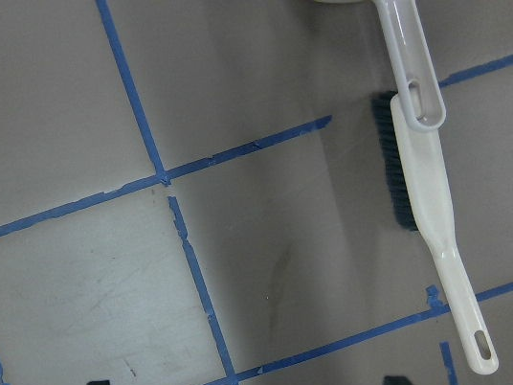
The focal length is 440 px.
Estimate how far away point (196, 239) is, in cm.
47.2
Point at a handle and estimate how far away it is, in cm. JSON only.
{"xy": [401, 24], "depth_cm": 39.0}
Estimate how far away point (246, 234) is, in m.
0.473
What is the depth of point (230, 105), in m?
0.451
